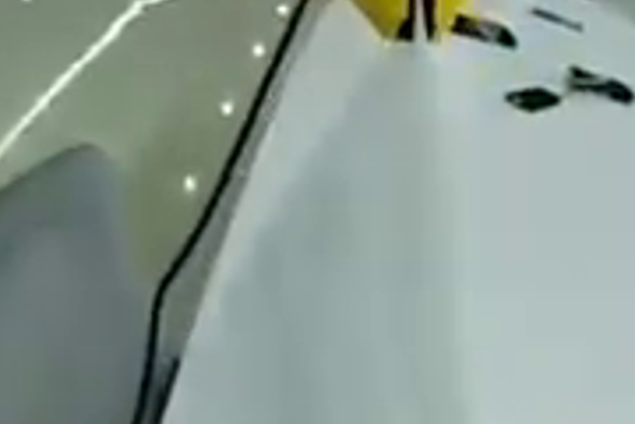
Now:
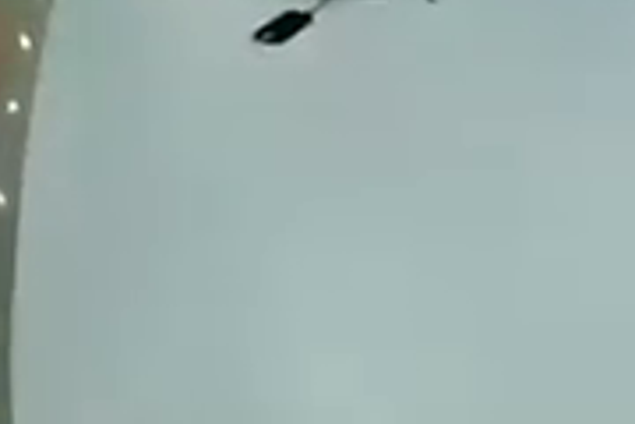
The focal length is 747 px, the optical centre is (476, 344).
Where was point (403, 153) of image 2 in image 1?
[613, 245]
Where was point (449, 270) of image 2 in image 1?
[629, 356]
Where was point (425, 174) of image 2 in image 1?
[628, 269]
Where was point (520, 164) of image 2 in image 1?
out of view
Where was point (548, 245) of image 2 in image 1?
out of view
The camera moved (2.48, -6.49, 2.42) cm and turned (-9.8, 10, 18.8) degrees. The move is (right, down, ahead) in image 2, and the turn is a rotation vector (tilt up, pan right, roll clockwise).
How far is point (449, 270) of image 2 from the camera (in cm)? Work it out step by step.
Same point in image 1: (629, 356)
Lens distortion: small
Corrected for the turn = (629, 356) rotated by (9.8, -10, -18.8) degrees = (475, 201)
Disparity in y = 201 - 270 = -69 px
Pixels from centre = 201 - 344 = -143 px
Depth = (focal length * move down - pixels from centre * move ahead) / disparity = (747 * (-6.49) - (-143) * 2.42) / (-69) = (-4848.03 - (-346.06)) / (-69) = -4501.97 / (-69) = 65.2 cm
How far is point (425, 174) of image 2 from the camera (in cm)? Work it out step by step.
Same point in image 1: (628, 269)
Lens distortion: small
Corrected for the turn = (628, 269) rotated by (9.8, -10, -18.8) degrees = (447, 116)
Disparity in y = 116 - 174 = -58 px
Pixels from centre = 116 - 344 = -228 px
Depth = (focal length * move down - pixels from centre * move ahead) / disparity = (747 * (-6.49) - (-228) * 2.42) / (-58) = (-4848.03 - (-551.76)) / (-58) = -4296.27 / (-58) = 74.1 cm
